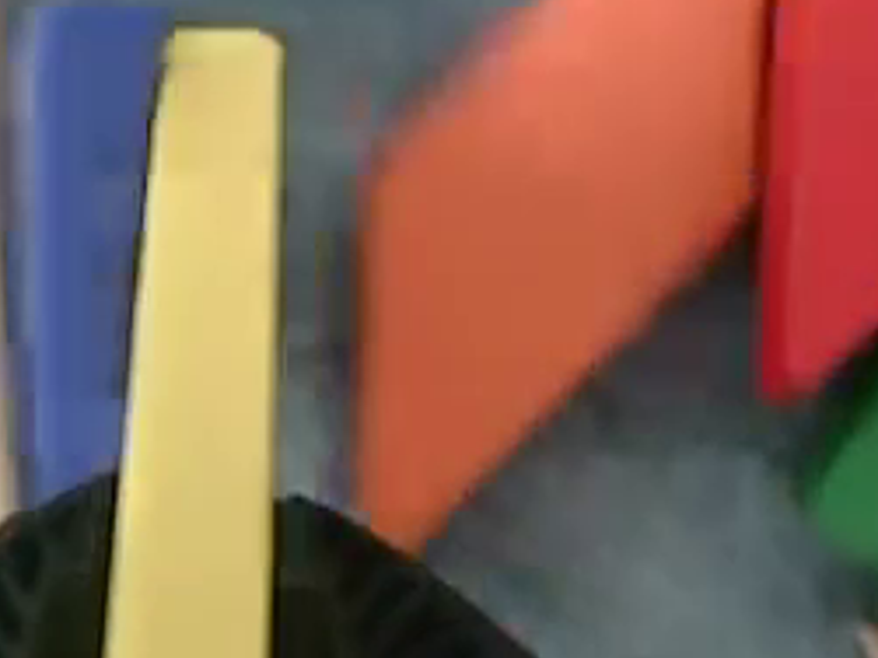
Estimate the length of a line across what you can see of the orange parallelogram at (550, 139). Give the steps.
Physical span: about 2.8 cm
Endpoints: (467, 56), (690, 279)
Apparent span = sqrt((690 - 467)^2 + (279 - 56)^2) = 315 px
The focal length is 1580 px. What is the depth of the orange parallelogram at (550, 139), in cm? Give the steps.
Depth = focal length * physical span / apparent span = 1580 * 2.8 / 315 = 14.0 cm
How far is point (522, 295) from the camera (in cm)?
14.1
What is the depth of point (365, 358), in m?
0.144
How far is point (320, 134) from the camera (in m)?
0.152
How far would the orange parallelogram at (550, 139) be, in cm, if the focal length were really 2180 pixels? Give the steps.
Depth = focal length * physical span / apparent span = 2180 * 2.8 / 315 = 19.4 cm
